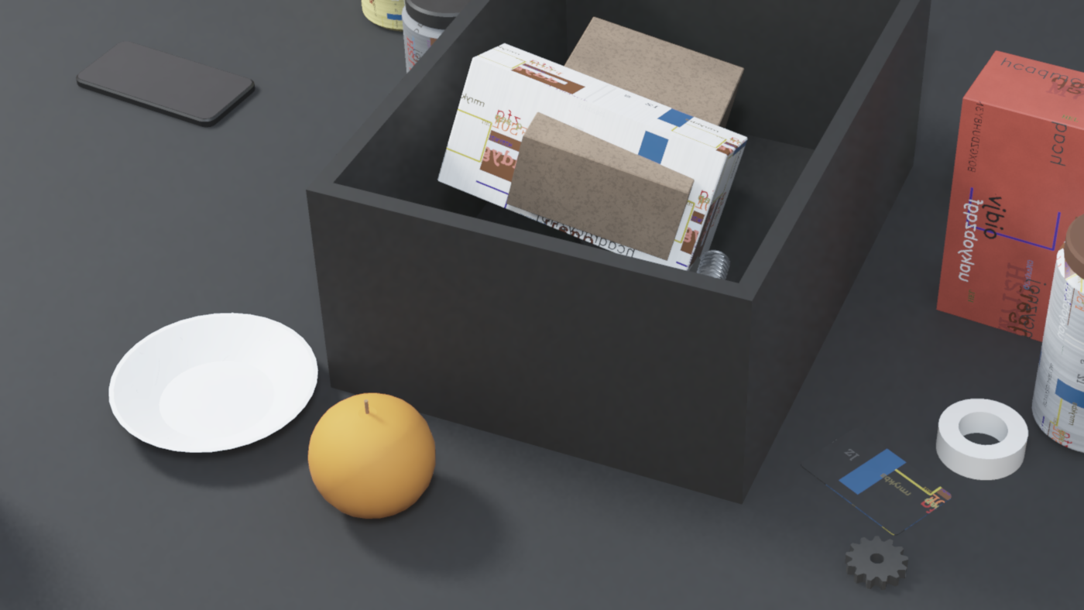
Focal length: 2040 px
Operator: What distance is the phone seen at [166, 83] from the camera at? Roughly is fine.
Robot: About 6 ft from the camera.
Operator: What distance is the box seen at [607, 172] from the camera at? Roughly is fine.
Robot: About 4 ft from the camera.
Operator: What distance is the gear seen at [872, 570] from the camera at? Roughly is fine.
Robot: About 4 ft from the camera.
